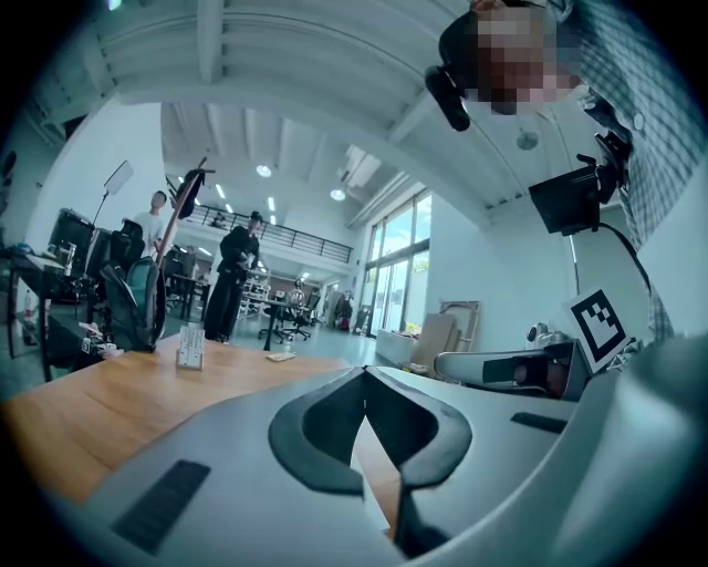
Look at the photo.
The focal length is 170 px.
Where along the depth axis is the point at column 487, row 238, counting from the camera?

Roughly 7.4 ft.

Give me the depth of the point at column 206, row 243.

Roughly 15.0 ft.

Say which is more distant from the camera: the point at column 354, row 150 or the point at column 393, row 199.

The point at column 393, row 199.

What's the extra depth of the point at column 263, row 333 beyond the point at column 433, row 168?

Roughly 4.3 ft.

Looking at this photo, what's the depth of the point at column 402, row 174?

Roughly 12.7 ft.

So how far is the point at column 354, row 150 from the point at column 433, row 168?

Roughly 10.9 ft.

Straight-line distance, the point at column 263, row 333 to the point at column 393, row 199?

Roughly 16.1 ft.

